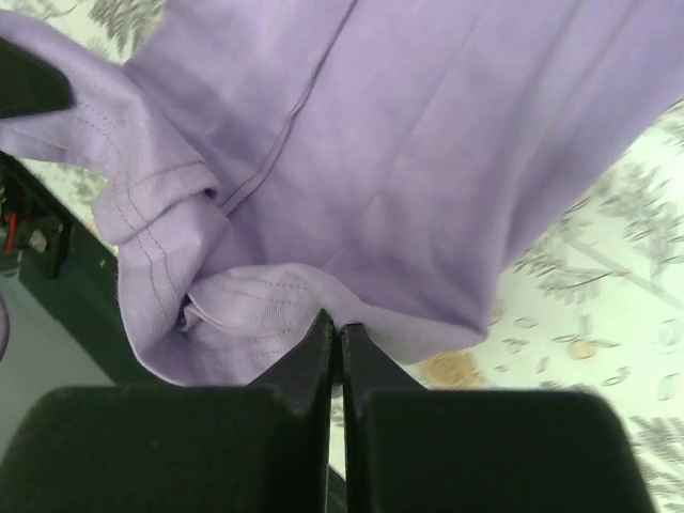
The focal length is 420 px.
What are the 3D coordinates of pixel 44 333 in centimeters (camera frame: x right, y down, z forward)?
(-30.1, 7.4, 42.0)

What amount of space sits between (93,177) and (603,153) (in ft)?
1.095

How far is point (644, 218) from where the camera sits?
0.164 m

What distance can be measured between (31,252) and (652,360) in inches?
18.52

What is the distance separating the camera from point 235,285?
6.53 inches

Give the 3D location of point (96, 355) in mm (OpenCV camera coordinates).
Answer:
(-225, 86, 381)

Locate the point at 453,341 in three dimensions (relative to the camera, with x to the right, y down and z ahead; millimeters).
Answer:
(50, 36, 189)

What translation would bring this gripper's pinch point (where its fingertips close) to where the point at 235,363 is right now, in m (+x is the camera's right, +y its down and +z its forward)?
(-0.042, 0.023, 0.022)

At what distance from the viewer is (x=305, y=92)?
0.215 metres

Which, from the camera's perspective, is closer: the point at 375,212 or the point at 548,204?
the point at 548,204

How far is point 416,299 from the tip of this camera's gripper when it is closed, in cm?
6.8

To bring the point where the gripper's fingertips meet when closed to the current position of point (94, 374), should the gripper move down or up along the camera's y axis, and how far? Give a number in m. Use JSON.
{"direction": "down", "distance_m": 0.088}

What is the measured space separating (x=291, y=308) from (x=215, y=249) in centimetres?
4.5

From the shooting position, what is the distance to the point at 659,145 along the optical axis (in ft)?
0.512

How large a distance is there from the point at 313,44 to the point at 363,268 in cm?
11.6

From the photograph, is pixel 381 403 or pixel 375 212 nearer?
pixel 381 403

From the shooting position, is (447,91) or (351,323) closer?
(351,323)

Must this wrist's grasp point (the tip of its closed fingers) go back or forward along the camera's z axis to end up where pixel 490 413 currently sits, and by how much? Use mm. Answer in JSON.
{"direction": "back", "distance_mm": 117}

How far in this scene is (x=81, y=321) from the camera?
0.379 m

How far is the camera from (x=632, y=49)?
15.1cm

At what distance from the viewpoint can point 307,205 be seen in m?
0.231

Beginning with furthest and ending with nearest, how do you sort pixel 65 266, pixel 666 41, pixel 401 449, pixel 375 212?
pixel 65 266 > pixel 375 212 > pixel 666 41 > pixel 401 449

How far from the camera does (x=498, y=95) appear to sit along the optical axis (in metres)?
0.173

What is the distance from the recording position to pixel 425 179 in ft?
0.645

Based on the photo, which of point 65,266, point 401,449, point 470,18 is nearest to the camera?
point 401,449

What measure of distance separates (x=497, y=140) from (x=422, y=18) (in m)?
0.064

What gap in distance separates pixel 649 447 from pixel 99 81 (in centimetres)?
27.2
